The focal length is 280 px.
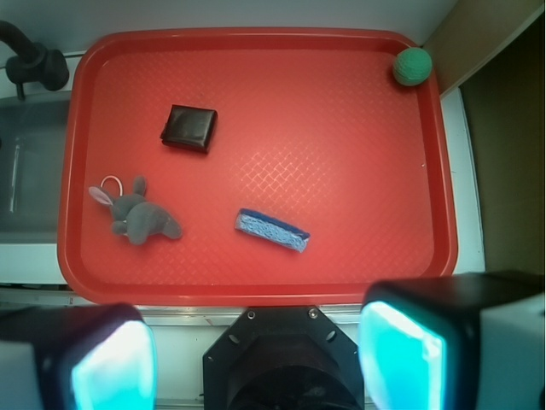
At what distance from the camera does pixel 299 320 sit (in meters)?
0.257

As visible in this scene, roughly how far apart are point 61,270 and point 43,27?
0.893ft

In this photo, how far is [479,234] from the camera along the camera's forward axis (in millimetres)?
298

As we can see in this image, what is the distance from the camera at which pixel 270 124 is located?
0.301 meters

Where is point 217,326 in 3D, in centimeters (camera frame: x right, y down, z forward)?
(-4.2, 11.5, 27.4)

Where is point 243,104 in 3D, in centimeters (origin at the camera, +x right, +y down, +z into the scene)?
(-1.7, -11.3, 30.4)

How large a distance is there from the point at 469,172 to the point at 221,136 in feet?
0.920

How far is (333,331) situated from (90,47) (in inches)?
16.26

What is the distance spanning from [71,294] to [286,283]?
8.76 inches

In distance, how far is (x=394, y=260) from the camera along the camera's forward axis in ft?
0.937

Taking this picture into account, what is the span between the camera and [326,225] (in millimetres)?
289

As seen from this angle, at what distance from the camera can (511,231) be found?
266mm

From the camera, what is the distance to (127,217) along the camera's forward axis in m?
0.250

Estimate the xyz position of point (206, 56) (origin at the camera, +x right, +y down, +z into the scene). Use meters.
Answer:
(-0.060, -0.171, 0.310)

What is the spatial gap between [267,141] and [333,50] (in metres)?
0.132

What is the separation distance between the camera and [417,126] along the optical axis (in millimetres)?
302

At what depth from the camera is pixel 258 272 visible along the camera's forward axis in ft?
0.930

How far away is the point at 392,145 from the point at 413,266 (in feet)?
0.427
